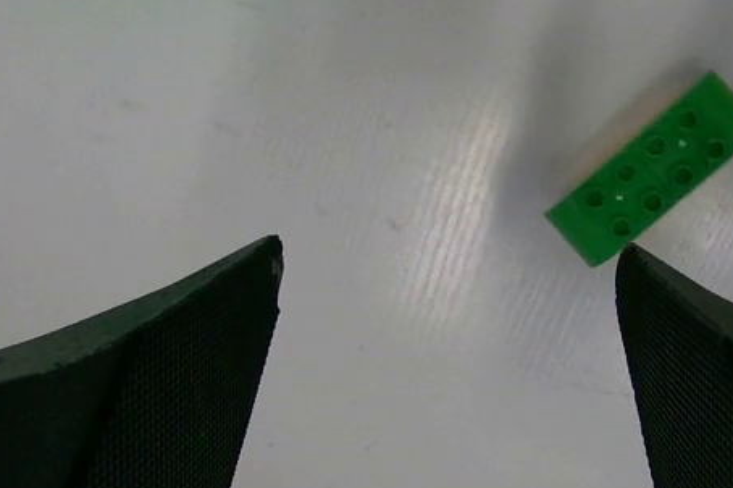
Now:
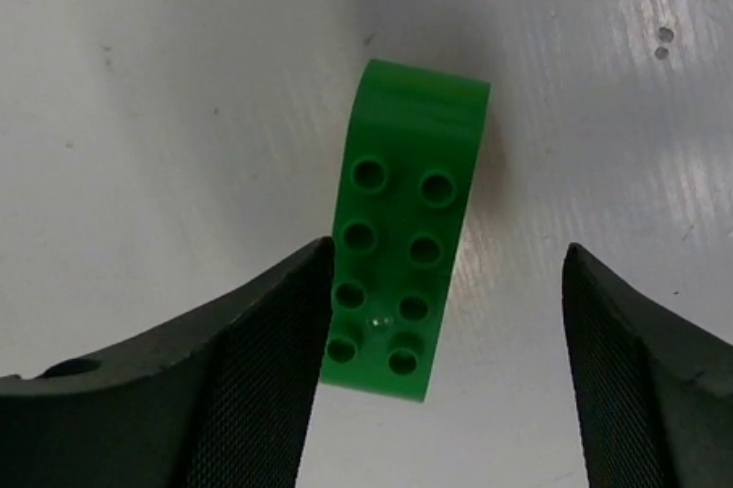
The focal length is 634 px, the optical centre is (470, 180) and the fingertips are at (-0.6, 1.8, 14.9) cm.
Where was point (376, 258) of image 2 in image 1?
[655, 162]
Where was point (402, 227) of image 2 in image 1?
[681, 156]
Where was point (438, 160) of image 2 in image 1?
[722, 137]
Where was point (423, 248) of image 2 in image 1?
[683, 174]
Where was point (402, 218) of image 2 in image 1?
[685, 152]
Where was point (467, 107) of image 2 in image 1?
out of view
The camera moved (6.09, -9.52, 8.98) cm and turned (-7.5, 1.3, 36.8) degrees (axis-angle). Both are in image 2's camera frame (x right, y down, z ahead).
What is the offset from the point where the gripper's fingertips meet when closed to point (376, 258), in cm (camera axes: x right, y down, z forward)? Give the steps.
Same point in image 1: (655, 162)
Lens distortion: small
With the camera's turn undone = (655, 162) rotated by (7.5, -1.3, -36.8) degrees = (570, -21)
Disparity in y = -21 - 258 = -279 px
Pixels from centre = -21 - 180 = -201 px
Depth = (focal length · move down - pixels from centre · move ahead) / disparity = (634 · (-9.52) - (-201) · 8.98) / (-279) = (-6035.68 - (-1804.98)) / (-279) = -4230.7 / (-279) = 15.2 cm
Right of the camera = (x - centre x) · depth / focal length = (376 - 470) · 15.2 / 634 = -2.3 cm
Down from the camera = (y - centre y) · depth / focal length = (258 - 180) · 15.2 / 634 = 1.9 cm
From the fingertips = (right, down, depth) - fingertips = (-2.3, 1.9, 15.2) - (-0.6, 1.8, 14.9) = (-1.7, 0.1, 0.3) cm
Is that point where the fingertips would close? yes
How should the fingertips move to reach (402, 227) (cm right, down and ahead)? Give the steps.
Same point in image 1: (681, 156)
Lens distortion: small
With the camera's turn undone = (681, 156) rotated by (7.5, -1.3, -36.8) degrees = (588, -42)
Disparity in y = -42 - 227 = -269 px
Pixels from centre = -42 - 180 = -222 px
Depth = (focal length · move down - pixels from centre · move ahead) / disparity = (634 · (-9.52) - (-222) · 8.98) / (-269) = (-6035.68 - (-1993.56)) / (-269) = -4042.12 / (-269) = 15.0 cm
Right of the camera = (x - centre x) · depth / focal length = (402 - 470) · 15.0 / 634 = -1.6 cm
Down from the camera = (y - centre y) · depth / focal length = (227 - 180) · 15.0 / 634 = 1.1 cm
From the fingertips = (right, down, depth) - fingertips = (-1.6, 1.1, 15.0) - (-0.6, 1.8, 14.9) = (-1.0, -0.7, 0.1) cm
Is that point where the fingertips would close? maybe
